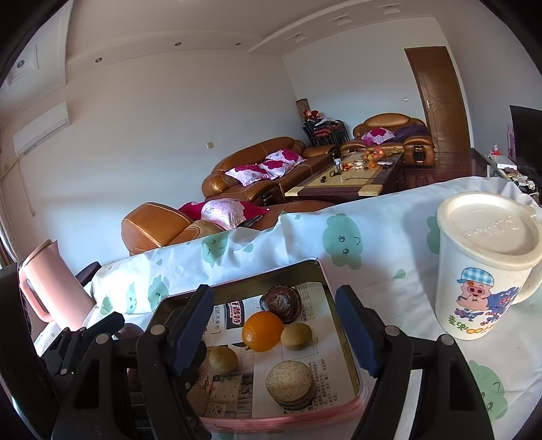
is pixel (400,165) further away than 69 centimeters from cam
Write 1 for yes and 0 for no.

1

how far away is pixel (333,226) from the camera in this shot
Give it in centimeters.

approx. 23.1 centimeters

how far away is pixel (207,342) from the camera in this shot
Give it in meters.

approx. 0.204 meters

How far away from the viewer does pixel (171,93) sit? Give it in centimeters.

approx. 210.6 centimeters

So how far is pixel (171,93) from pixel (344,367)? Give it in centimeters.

approx. 315.9 centimeters

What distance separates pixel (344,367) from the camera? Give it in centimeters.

approx. 13.3 centimeters

